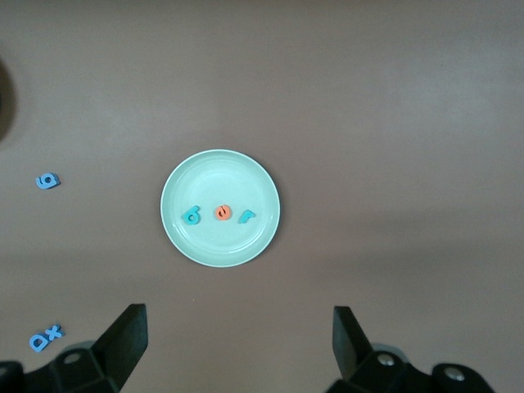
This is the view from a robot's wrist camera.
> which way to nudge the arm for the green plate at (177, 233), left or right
left
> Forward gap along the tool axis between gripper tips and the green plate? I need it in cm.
38.0
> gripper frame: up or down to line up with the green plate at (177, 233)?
down
